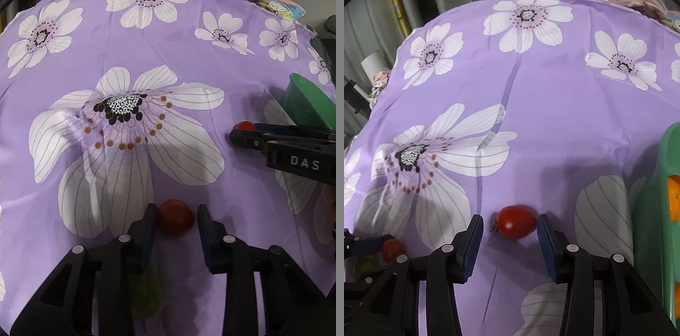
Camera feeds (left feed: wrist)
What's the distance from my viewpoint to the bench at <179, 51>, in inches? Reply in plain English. The bench at <179, 51> sits 10.7 in from the camera.
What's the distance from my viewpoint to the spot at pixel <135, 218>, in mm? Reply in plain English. The range from the camera to the spot at pixel <135, 218> is 121 mm.
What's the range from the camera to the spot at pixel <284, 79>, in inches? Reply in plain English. Seen from the camera, the spot at pixel <284, 79> lies at a depth of 13.0 in.
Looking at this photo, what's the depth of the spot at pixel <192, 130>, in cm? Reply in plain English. The camera sees the spot at pixel <192, 130> at a depth of 16.5 cm.
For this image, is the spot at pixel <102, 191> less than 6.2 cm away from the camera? no
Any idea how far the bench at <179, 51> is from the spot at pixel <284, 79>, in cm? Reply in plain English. The direct distance between the bench at <179, 51> and the spot at pixel <284, 79> works out to 33.3 cm.
